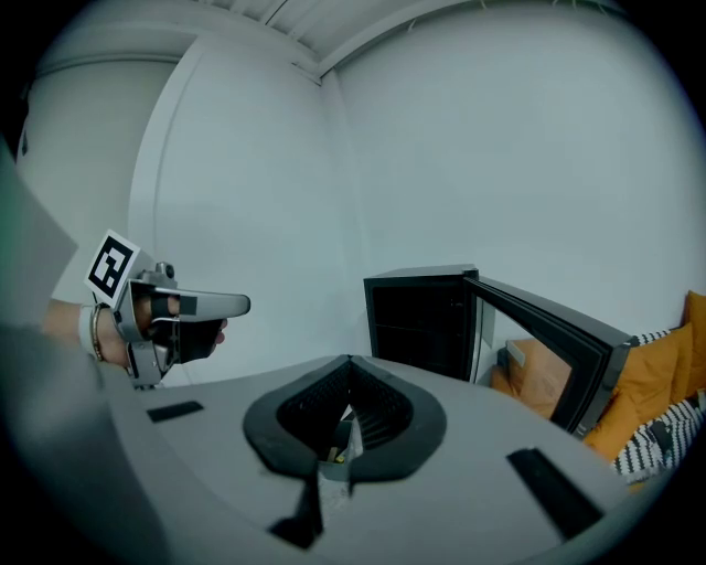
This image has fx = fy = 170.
Query: Guess how far the fridge at (425, 326) is from the lens.
Result: 54.2 cm.
Query: depth of the spot at pixel (464, 213)
Result: 65.4 cm.
Query: Please estimate how far the fridge at (425, 326) lies from the spot at pixel (319, 244).
Result: 67.2 cm.
